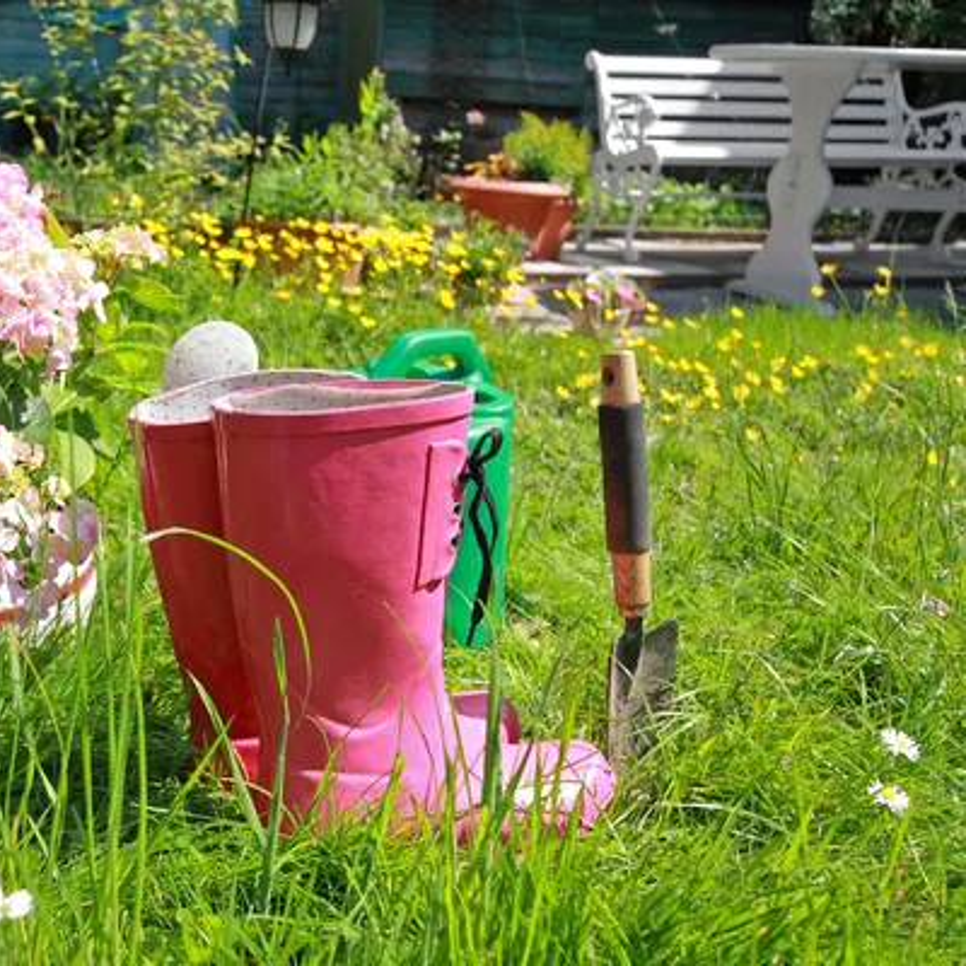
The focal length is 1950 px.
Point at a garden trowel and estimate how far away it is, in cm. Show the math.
Location: (629, 563)
Endpoints: (619, 351), (638, 752)
Apparent span = √((638 - 619)² + (752 - 351)²) = 401 px
Actual span ≈ 28.7 cm
Distance = focal length × actual span / apparent span = 1950 × 28.7 / 401 = 139.6 cm
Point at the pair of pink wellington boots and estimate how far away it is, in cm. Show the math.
Location: (348, 592)
Endpoints: (218, 380), (460, 834)
Apparent span = √((460 - 218)² + (834 - 380)²) = 514 px
Actual span ≈ 34.8 cm
Distance = focal length × actual span / apparent span = 1950 × 34.8 / 514 = 132.0 cm
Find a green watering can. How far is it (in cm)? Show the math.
Location: (486, 419)
Endpoints: (440, 329), (486, 641)
Apparent span = √((486 - 440)² + (641 - 329)²) = 315 px
Actual span ≈ 26.3 cm
Distance = focal length × actual span / apparent span = 1950 × 26.3 / 315 = 162.8 cm
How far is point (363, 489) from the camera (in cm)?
128.2
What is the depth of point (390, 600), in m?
1.313
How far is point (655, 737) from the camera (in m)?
1.437
